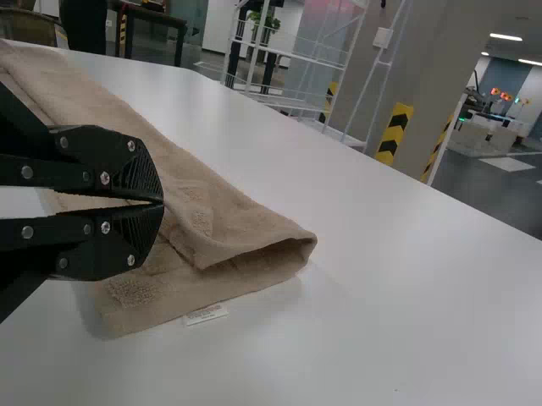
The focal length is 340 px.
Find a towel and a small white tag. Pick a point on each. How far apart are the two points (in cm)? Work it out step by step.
Towel: at (223, 247), depth ≈ 23.8 cm
Small white tag: at (215, 310), depth ≈ 21.7 cm
Offset across the image ≈ 3.9 cm
Depth offset = 23.8 − 21.7 = 2.1 cm
Distance = √(offset across the image² + depth offset²) = √(3.9² + 2.1²) = 4.4 cm
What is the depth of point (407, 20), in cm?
212.1
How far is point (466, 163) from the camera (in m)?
5.24
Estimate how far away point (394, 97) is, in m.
2.26
